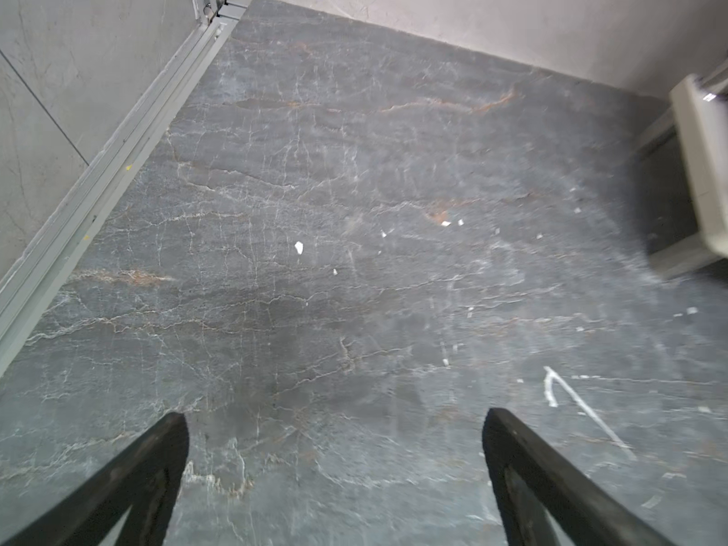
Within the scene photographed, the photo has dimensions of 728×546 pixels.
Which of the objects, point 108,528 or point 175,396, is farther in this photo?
point 175,396

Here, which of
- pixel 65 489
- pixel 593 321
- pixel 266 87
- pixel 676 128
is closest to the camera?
pixel 65 489

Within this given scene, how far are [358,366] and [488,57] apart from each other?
0.405m

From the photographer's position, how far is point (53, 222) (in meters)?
0.252

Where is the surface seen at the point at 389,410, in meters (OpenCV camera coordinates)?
(0.015, 0.082, 0.203)

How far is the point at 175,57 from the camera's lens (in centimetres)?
37.0

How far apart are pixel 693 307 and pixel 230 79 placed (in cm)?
47.1

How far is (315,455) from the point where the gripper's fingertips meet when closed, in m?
0.106

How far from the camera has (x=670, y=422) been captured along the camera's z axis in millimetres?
239

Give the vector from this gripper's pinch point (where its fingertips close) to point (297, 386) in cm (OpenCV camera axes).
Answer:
(-3.4, 2.1, 10.2)

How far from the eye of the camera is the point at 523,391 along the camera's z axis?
0.227 metres

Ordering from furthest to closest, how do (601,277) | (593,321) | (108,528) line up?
(601,277) → (593,321) → (108,528)

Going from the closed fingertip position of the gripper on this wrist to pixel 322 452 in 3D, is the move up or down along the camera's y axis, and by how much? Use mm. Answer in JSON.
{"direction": "down", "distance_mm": 53}

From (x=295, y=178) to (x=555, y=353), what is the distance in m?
0.244

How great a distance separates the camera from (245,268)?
223mm

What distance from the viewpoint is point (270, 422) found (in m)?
0.186

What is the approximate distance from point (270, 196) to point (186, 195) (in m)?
0.068

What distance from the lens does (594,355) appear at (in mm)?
249

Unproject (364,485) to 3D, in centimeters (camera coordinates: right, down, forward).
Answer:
(-0.1, 11.5, 18.4)

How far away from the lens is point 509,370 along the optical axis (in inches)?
9.09

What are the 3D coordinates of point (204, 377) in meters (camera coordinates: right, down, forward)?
(-0.102, 0.062, 0.189)

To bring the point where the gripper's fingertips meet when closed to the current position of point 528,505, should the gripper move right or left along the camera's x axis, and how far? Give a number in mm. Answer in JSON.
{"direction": "right", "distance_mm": 51}

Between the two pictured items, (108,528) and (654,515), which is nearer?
(108,528)

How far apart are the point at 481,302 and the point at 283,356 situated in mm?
155

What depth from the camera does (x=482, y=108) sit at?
1.154 ft

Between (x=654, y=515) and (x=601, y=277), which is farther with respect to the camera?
(x=601, y=277)
